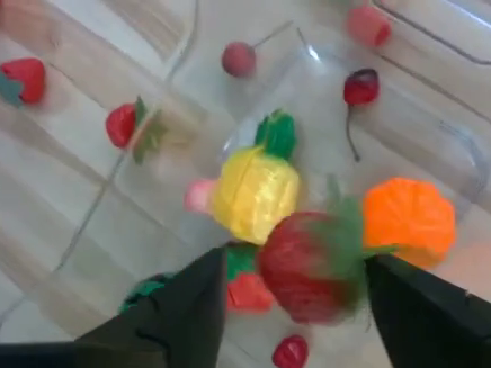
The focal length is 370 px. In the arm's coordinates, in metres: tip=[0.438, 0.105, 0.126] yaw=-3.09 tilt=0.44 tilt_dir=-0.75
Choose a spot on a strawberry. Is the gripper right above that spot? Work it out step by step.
Strawberry: at (18, 74)
Going straight down, the gripper lands at: (305, 263)
Gap right in the image ≈ -0.240 m
Gap up in the image ≈ 0.105 m
Image right, in the arm's axes = (cos(yaw), sin(yaw)) = (cos(-3.09), sin(-3.09)) = (-0.999, -0.052)
Image up, in the arm's axes = (-sin(yaw), cos(yaw)) = (0.052, -0.999)
Move = gap right · image right + gap up · image up = -0.240 · (-0.999, -0.052) + 0.105 · (0.052, -0.999) = (0.245, -0.092) m
Goal = tip + move = (0.438, 0.105) + (0.245, -0.092) = (0.683, 0.013) m
Length of the move = √(0.245² + (-0.092)²) = 0.262 m
Lined up (within 0.02 m)? 0.262 ≥ 0.02, so no
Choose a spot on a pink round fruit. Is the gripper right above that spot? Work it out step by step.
Pink round fruit: at (239, 55)
Going straight down, the gripper lands at: (305, 263)
Gap right in the image ≈ -0.068 m
Gap up in the image ≈ 0.105 m
Image right, in the arm's axes = (cos(yaw), sin(yaw)) = (cos(-3.09), sin(-3.09)) = (-0.999, -0.052)
Image up, in the arm's axes = (-sin(yaw), cos(yaw)) = (0.052, -0.999)
Move = gap right · image right + gap up · image up = -0.068 · (-0.999, -0.052) + 0.105 · (0.052, -0.999) = (0.073, -0.101) m
Goal = tip + move = (0.438, 0.105) + (0.073, -0.101) = (0.511, 0.004) m
Length of the move = √(0.073² + (-0.101)²) = 0.125 m
Lined up (within 0.02 m)? 0.125 ≥ 0.02, so no
